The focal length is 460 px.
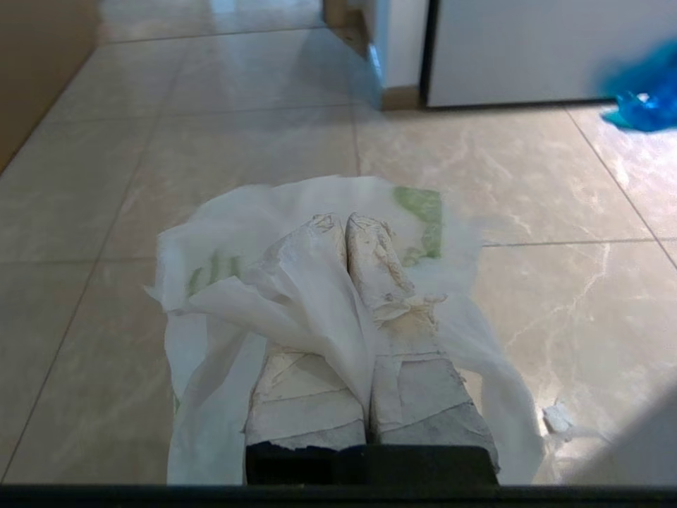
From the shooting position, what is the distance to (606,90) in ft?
4.400

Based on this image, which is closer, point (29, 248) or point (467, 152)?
point (29, 248)

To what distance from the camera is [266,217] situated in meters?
0.251

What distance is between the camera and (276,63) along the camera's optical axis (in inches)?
63.88

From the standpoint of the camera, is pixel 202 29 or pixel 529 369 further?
pixel 202 29

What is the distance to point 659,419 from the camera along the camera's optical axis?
75.2 cm

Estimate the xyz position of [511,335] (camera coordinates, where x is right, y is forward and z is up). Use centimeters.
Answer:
(31.1, 84.6, -14.8)

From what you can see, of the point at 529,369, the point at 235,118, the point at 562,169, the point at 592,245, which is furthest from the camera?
the point at 235,118

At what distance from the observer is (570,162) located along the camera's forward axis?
3.913 ft

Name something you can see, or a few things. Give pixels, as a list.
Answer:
- trash bag (288, 295)

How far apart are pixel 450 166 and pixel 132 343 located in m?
0.864

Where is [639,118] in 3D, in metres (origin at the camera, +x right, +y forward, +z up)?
(0.809, 1.282, 0.367)

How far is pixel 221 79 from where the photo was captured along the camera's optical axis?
61.46 inches

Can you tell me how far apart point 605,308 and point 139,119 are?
4.444 feet

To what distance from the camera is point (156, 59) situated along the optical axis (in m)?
1.689

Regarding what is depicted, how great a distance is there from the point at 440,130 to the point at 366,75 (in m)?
0.397

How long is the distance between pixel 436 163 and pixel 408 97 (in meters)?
0.280

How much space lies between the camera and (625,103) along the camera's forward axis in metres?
1.312
